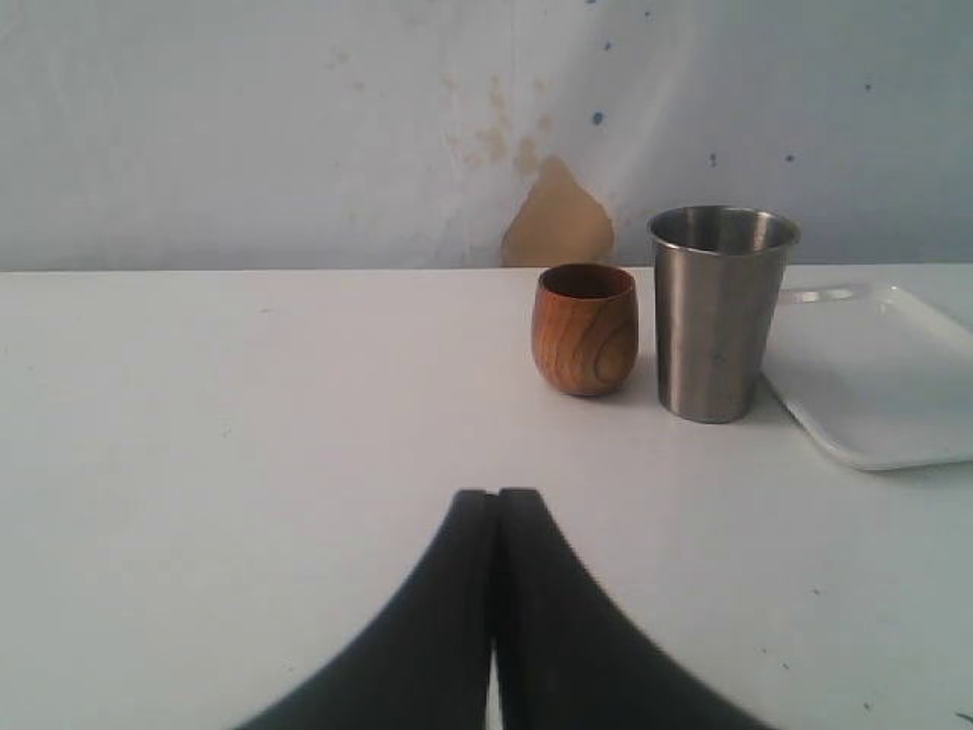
Grasp planning: width of the wooden cup?
1) 2.7 in
2) 5.4 in
3) 1.3 in
4) 10.9 in
-> 1
Given the steel tumbler and the white tray, return the one closer to the camera.
1) the white tray
2) the steel tumbler
-> 2
Give me the range from the camera to the wooden cup.
1) 38.8 in
2) 18.6 in
-> 2
For the log: distance between the white tray located at [891, 380] and the steel tumbler located at [718, 312]?
1) 6.5 in
2) 1.7 in
3) 3.4 in
-> 1
